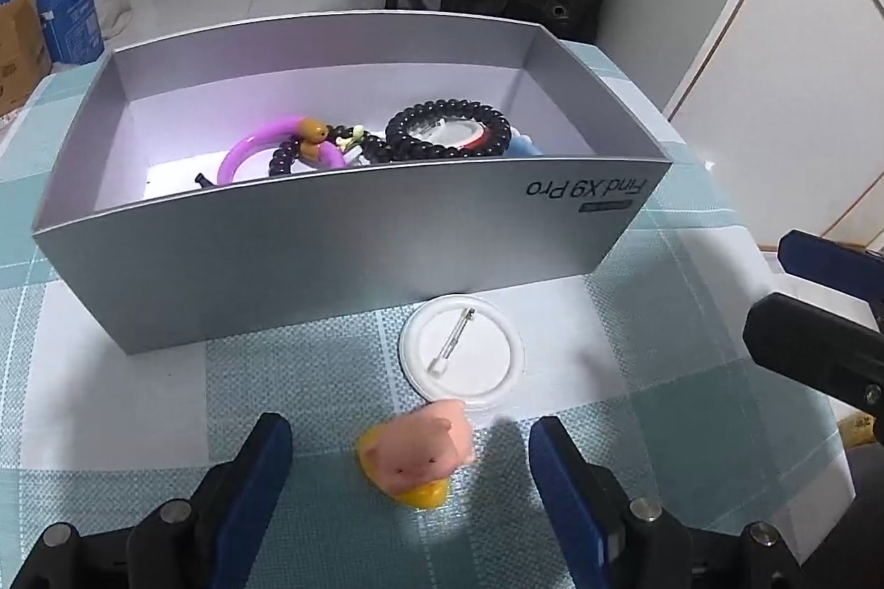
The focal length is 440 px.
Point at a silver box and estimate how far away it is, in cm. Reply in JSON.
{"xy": [337, 266], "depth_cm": 11.9}
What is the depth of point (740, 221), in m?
0.209
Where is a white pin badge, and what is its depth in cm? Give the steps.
Location: (462, 355)
Endpoints: (398, 338), (523, 362)
Apparent span = sqrt((523 - 398)^2 + (362 - 338)^2) = 127 px
Physical span: about 4.2 cm
Depth = focal length * physical span / apparent span = 440 * 4.2 / 127 = 14.6 cm
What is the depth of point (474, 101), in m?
0.180
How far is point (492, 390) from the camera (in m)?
0.135
